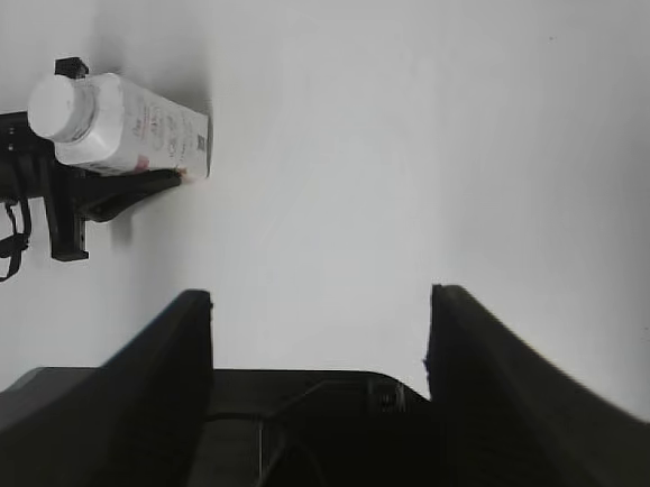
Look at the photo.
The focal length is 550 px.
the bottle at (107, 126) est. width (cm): 6
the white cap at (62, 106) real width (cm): 4
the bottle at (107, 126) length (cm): 13
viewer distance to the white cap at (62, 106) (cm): 33
